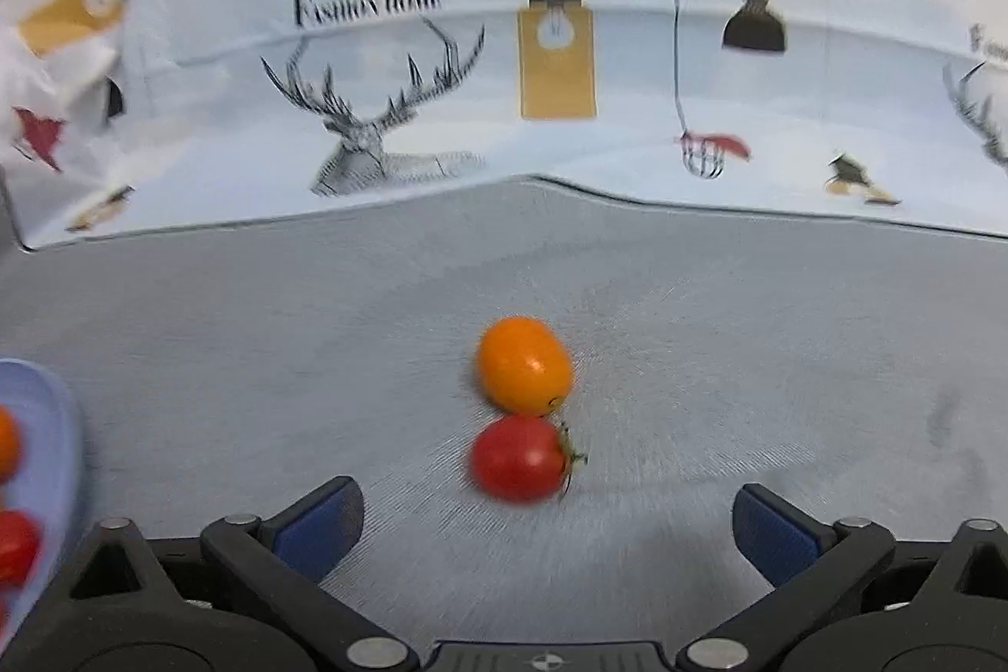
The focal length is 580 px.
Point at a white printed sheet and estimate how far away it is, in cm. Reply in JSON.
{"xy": [556, 89], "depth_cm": 43.6}
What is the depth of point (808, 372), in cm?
24.5
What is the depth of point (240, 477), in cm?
19.7
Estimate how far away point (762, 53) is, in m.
0.418
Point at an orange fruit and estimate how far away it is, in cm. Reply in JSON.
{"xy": [522, 365], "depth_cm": 21.7}
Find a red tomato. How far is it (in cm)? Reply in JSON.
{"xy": [519, 458], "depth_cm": 19.0}
